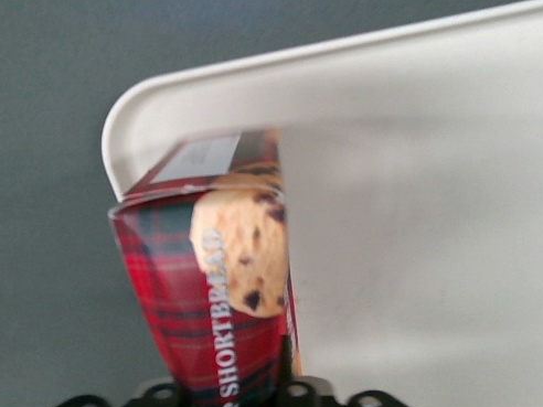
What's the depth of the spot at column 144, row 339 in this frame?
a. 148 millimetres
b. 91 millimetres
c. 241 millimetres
c.
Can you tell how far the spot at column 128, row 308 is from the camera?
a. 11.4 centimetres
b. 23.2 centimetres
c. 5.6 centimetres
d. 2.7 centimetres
b.
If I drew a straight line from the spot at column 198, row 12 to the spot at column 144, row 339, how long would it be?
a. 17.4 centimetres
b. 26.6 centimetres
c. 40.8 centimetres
a.
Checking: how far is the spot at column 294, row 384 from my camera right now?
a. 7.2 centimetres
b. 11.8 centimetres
b.
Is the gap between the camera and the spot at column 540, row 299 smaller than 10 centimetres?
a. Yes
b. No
b.
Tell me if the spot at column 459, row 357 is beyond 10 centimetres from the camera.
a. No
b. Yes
b.
